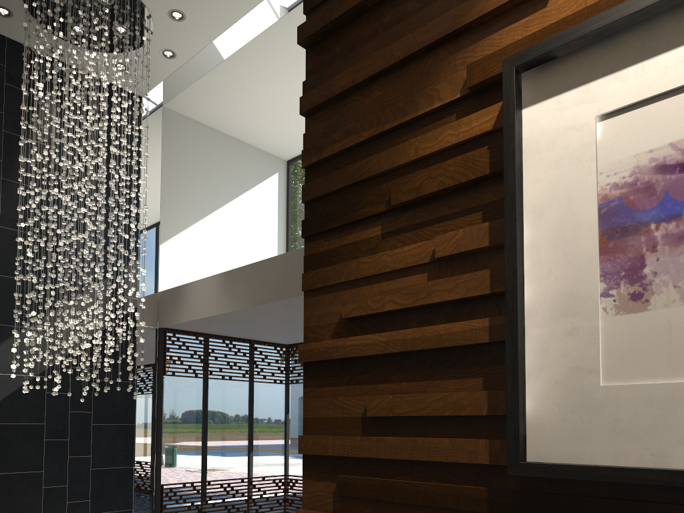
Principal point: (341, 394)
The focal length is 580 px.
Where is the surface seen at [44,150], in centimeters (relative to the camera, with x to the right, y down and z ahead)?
(-324, -266, 626)

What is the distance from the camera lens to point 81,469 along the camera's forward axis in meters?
7.10

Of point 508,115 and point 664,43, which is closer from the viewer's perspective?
point 664,43

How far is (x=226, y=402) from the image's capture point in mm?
8679

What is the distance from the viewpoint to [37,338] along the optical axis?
19.1 feet

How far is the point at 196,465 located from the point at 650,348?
788 centimetres

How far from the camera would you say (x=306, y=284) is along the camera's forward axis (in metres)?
1.49

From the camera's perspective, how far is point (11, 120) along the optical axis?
6.65m

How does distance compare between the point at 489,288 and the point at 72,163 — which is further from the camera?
the point at 72,163

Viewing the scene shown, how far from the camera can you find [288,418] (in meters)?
9.47

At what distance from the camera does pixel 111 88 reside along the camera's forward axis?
7.54 meters

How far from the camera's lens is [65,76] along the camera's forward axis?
23.3 feet

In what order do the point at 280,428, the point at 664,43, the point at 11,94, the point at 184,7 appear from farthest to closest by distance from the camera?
the point at 280,428 > the point at 11,94 > the point at 184,7 > the point at 664,43

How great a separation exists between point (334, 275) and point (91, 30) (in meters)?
6.03

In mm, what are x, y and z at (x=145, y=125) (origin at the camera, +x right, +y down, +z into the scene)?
(-2687, -3683, 7868)

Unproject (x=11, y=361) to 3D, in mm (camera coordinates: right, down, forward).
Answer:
(-3765, -386, 6565)

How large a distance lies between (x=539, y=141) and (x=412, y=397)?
1.78 ft

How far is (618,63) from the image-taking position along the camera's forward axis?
945mm

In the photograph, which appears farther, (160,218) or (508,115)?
(160,218)

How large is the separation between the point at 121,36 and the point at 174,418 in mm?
4556

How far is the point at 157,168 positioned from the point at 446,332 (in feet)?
26.1

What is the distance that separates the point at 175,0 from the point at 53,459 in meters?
5.27

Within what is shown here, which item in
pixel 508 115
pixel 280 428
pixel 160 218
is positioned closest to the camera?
pixel 508 115
